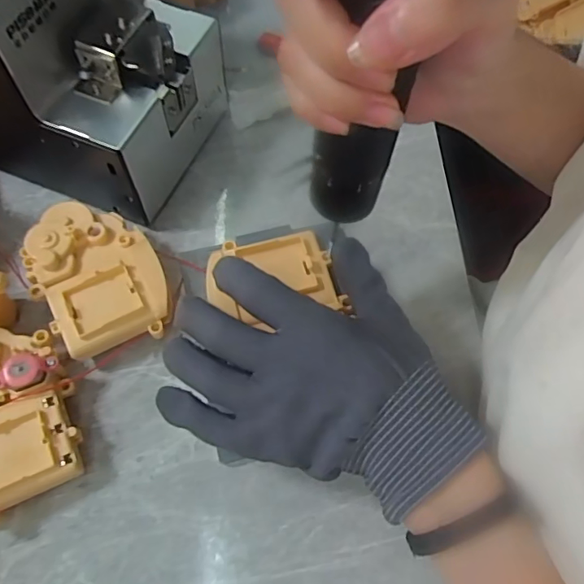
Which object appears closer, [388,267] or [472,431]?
[472,431]

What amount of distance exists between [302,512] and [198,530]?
58 millimetres

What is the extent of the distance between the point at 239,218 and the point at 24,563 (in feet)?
0.800

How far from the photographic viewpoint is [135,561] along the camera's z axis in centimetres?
27.6

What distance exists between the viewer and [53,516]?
286mm

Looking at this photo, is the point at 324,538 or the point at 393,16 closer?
the point at 393,16

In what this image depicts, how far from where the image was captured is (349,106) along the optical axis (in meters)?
0.182

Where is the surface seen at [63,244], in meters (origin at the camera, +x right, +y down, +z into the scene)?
(-0.141, -0.029, 0.316)

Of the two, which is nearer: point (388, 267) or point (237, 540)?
point (237, 540)

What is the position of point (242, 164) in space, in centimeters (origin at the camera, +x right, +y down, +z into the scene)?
(-3.7, -9.7, 39.1)

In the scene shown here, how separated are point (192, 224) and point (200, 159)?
5.9 cm

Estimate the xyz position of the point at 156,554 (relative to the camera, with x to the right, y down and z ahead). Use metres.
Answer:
(-0.073, 0.141, 0.278)

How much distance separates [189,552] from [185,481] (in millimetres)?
37

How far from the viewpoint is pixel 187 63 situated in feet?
1.077

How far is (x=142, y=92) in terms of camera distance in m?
0.312

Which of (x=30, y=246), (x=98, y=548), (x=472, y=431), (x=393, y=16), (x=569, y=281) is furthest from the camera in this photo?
(x=30, y=246)

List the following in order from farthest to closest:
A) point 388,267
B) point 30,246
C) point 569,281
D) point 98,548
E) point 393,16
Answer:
point 388,267
point 30,246
point 98,548
point 569,281
point 393,16

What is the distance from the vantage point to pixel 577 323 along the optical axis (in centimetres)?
19.3

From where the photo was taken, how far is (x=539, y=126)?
24.9cm

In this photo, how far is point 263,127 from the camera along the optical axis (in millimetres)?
407

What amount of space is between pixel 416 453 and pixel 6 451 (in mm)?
209

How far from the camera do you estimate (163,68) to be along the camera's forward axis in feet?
1.052

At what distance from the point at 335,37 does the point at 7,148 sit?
0.307 m
